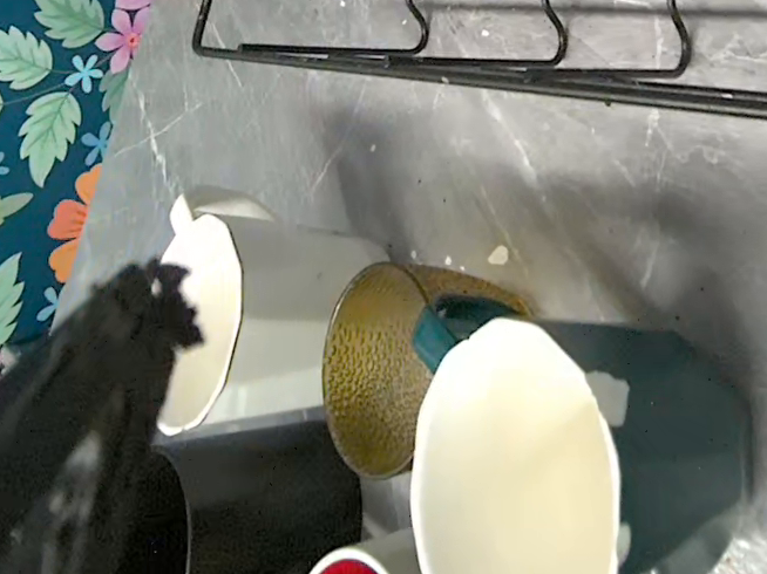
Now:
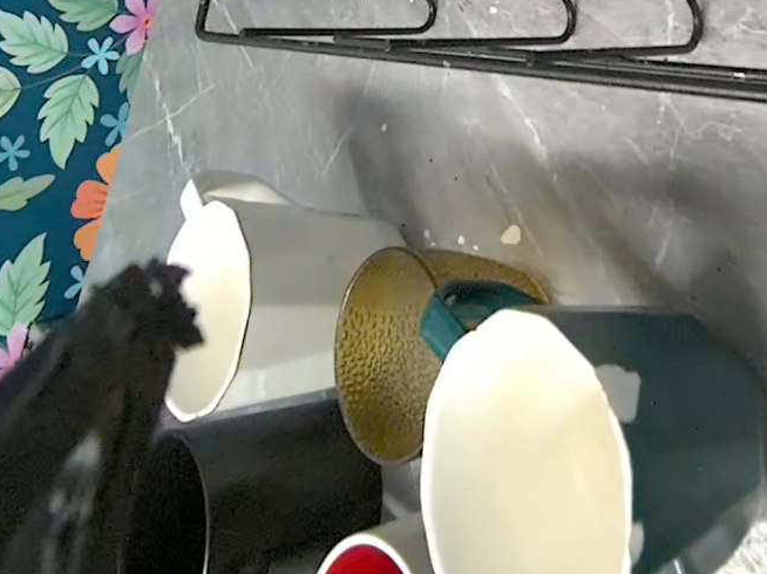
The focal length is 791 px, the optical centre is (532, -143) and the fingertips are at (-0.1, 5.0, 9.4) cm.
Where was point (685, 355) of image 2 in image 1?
[671, 368]
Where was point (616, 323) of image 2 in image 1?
[605, 334]
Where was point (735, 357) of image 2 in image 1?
[718, 375]
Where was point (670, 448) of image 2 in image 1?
[656, 458]
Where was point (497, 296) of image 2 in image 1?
[487, 310]
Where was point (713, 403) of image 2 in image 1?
[697, 417]
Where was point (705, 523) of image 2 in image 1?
[684, 535]
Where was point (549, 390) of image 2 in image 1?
[540, 398]
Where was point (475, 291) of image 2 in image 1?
[465, 305]
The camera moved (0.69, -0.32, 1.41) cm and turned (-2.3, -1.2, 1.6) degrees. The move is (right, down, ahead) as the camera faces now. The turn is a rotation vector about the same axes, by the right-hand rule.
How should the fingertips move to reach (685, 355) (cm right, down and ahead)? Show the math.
Same point in image 1: (671, 368)
Lens distortion: small
Corrected for the turn = (671, 368) rotated by (2.3, 1.2, -1.6) degrees = (698, 322)
Shift in y = 322 - 355 = -33 px
Pixels from centre = 322 - (-143) = 465 px
Depth = (focal length * move down - pixels from centre * move ahead) / shift = (791 * (-0.32) - 465 * 1.41) / (-33) = (-253.12 - 655.65) / (-33) = -908.77 / (-33) = 27.5 cm
Right of the camera ~ 5.3 cm
Down from the camera ~ 16.3 cm
From the fingertips = (right, down, depth) - fingertips = (5.3, 16.3, 27.5) - (-0.1, 5.0, 9.4) = (5.4, 11.3, 18.1) cm
Between the fingers? no
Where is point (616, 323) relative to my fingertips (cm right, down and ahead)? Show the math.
Same point in image 1: (605, 334)
Lens distortion: small
Corrected for the turn = (605, 334) rotated by (2.3, 1.2, -1.6) degrees = (632, 290)
Shift in y = 290 - 323 = -33 px
Pixels from centre = 290 - (-143) = 433 px
Depth = (focal length * move down - pixels from centre * move ahead) / shift = (791 * (-0.32) - 433 * 1.41) / (-33) = (-253.12 - 610.53) / (-33) = -863.65 / (-33) = 26.2 cm
Right of the camera ~ 2.7 cm
Down from the camera ~ 14.6 cm
From the fingertips = (right, down, depth) - fingertips = (2.7, 14.6, 26.2) - (-0.1, 5.0, 9.4) = (2.8, 9.6, 16.8) cm
Between the fingers? no
